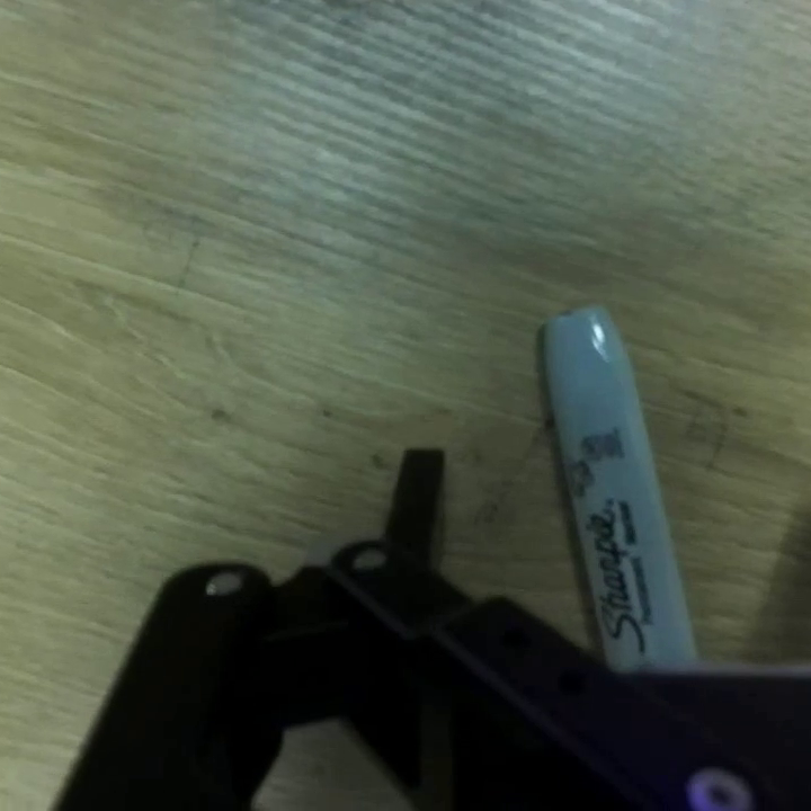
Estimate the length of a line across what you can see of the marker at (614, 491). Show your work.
Actual span ≈ 2.0 cm
Endpoints: (567, 502), (658, 482)
Span in pixels = √((658 − 567)² + (502 − 482)²) = 93 px
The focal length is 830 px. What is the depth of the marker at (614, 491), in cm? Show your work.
Distance = focal length × actual span ÷ span in pixels = 830 × 2.0 ÷ 93 = 17.8 cm
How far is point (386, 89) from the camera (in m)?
0.181
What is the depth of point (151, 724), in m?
0.084
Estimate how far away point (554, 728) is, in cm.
7.9
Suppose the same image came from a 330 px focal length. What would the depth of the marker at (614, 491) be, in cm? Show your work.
Distance = focal length × actual span ÷ span in pixels = 330 × 2.0 ÷ 93 = 7.1 cm
